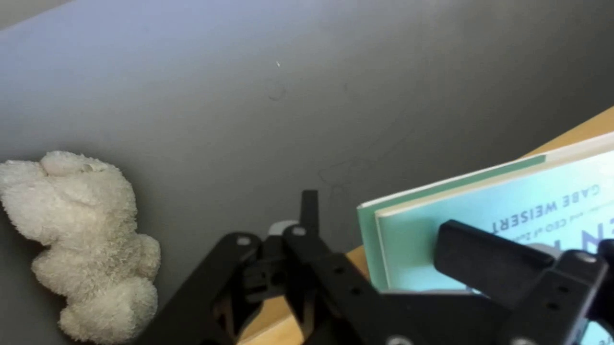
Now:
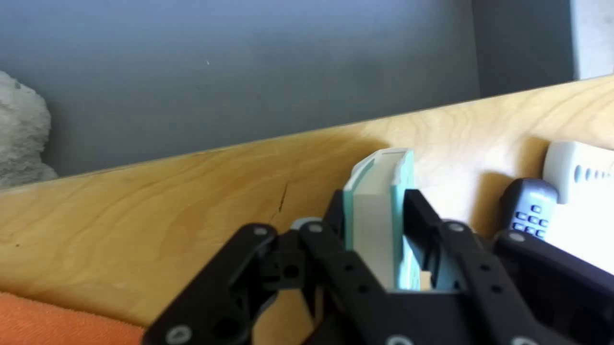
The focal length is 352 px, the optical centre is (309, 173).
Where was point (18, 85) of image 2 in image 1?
[88, 166]
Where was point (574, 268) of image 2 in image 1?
on the gripper
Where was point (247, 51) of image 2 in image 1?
[321, 35]
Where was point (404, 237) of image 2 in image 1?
moved
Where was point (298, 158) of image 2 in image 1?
hidden
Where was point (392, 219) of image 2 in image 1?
moved
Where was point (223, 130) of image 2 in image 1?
[314, 141]
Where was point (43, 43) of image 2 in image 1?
[94, 102]
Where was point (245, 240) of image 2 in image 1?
on the gripper
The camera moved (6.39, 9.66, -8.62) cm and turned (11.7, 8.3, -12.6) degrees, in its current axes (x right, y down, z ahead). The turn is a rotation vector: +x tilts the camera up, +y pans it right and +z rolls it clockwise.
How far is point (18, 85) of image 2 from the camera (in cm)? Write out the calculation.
Match in image 1: (88, 166)
Lens distortion: small
Corrected for the turn = (88, 166) rotated by (-11.7, -8.3, 12.6) degrees = (8, 181)
Shift in y = 181 − 85 = 96 px
Pixels from centre = 181 − 173 = 8 px
Depth = (focal length × move down − pixels from centre × move ahead) / shift = (352 × 9.66 − 8 × (-8.62)) / 96 = (3400.32 − (-68.96)) / 96 = 3469.28 / 96 = 36.1 cm
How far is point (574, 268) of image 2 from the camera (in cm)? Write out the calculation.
Match in image 1: it moves with the camera, so can't triangulate
Depth ≈ 10.4 cm
